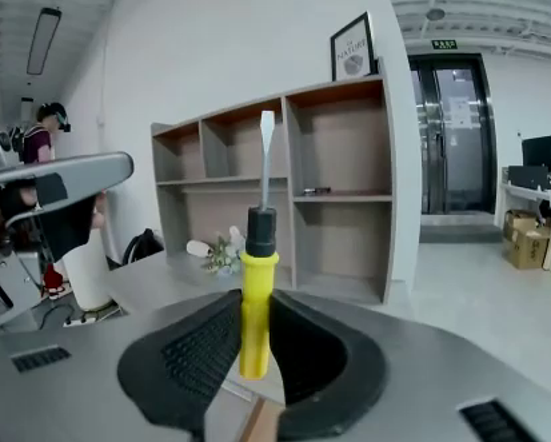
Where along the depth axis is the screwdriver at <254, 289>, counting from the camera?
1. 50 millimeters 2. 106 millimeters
2.
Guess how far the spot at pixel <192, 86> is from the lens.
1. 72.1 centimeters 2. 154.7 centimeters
1.
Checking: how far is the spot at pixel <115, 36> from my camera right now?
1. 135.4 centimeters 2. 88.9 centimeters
2.
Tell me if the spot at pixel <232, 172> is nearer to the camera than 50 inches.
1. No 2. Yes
2.
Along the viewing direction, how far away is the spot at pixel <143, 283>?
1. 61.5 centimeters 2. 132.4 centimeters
1.
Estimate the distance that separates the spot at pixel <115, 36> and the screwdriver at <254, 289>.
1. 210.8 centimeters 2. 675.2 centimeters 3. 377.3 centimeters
1.
